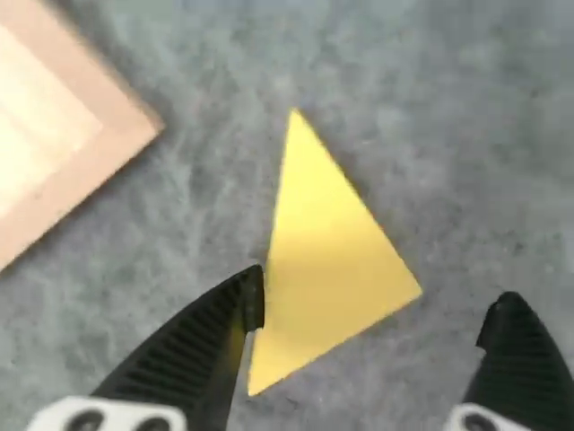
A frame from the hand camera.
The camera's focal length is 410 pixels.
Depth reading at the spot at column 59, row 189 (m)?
0.113
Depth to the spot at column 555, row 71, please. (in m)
0.128
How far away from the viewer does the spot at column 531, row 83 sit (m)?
0.129
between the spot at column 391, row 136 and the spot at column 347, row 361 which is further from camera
spot at column 347, row 361
